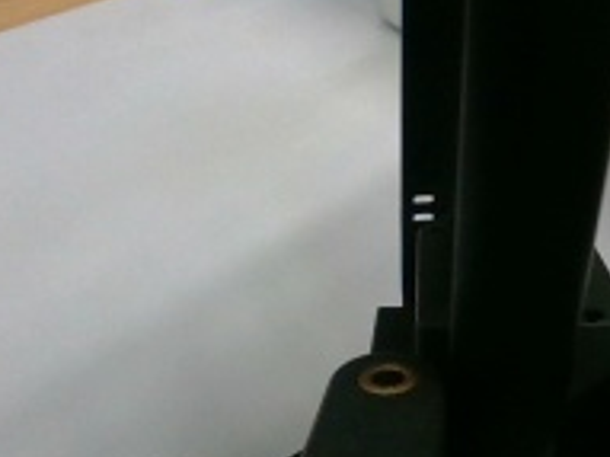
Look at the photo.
How far into the scene is pixel (71, 202), counting from the camera? [cm] No need to be exact. Write numbers in words.
thirty-one centimetres
Can you see whether pixel (503, 295) or pixel (100, 270) is farther from the camera?
pixel (100, 270)
Less than 60 centimetres between the lens and pixel (349, 33)? True or false?
true
Calculate the distance from pixel (100, 270) to pixel (145, 145). [cm] No need to be exact. Write numbers in words.
seven centimetres
Is it the case that pixel (279, 135) lies farther from the camera than pixel (49, 343)? True or false?
true
How much distance separates the camera from pixel (145, 145)? [cm] No need to be exact. Write numbers in words.
thirty-three centimetres
Next, the distance between pixel (71, 202) and pixel (349, 33). [cm] No need to be exact. Write numbers in words.
nineteen centimetres
How much is the distance from pixel (279, 135) to pixel (503, 295)? [cm] No need to be exact. Write numbers in words.
twenty-eight centimetres
